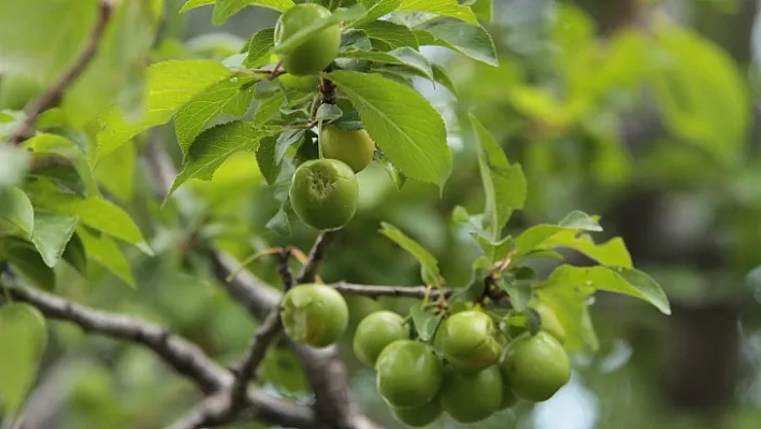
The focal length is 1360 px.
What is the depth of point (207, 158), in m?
0.499
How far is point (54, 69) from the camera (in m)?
0.367
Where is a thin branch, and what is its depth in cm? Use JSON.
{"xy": [132, 332], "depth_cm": 67.3}
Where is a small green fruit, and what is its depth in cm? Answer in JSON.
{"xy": [325, 194], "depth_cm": 48.2}
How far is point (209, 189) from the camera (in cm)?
76.4
